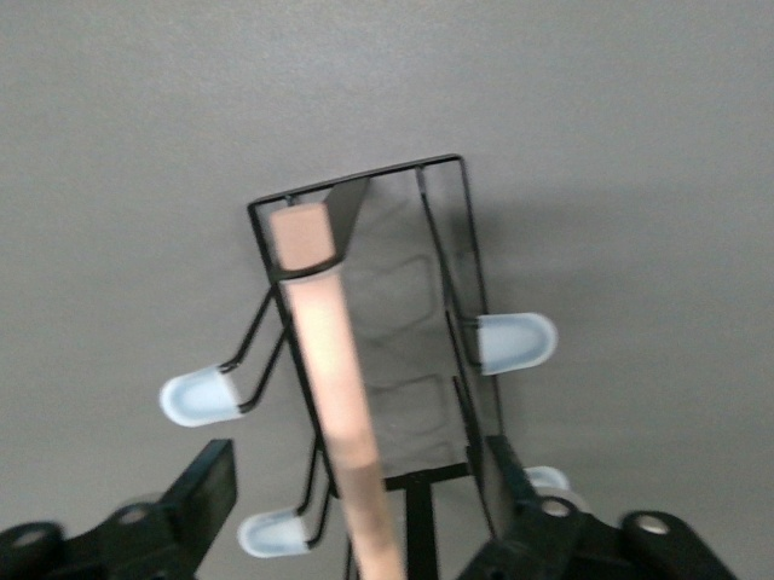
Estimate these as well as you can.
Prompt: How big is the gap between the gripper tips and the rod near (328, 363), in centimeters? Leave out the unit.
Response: 5.9

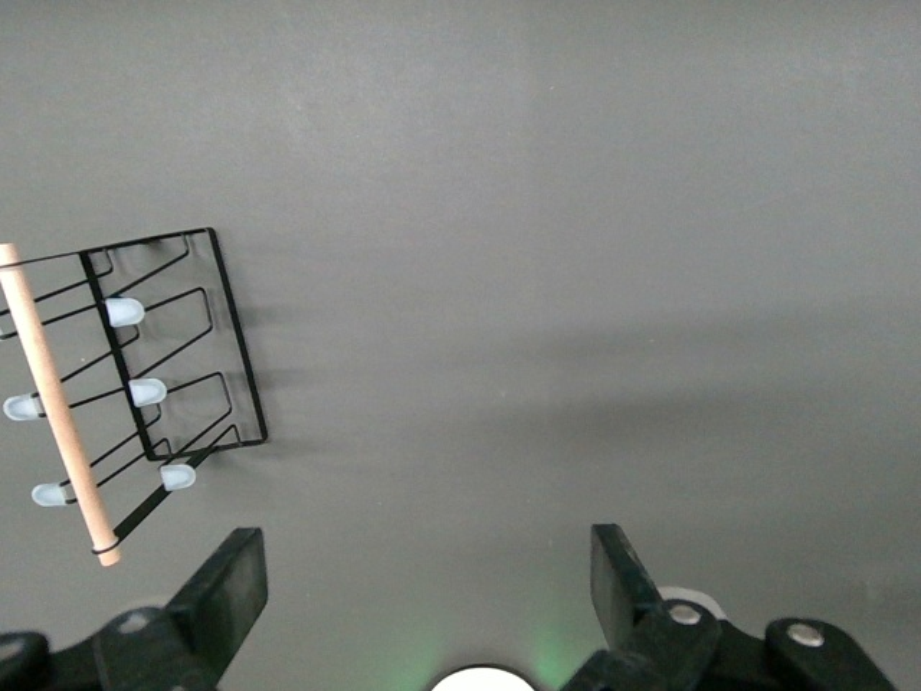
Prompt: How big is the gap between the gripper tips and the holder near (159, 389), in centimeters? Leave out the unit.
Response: 42.5

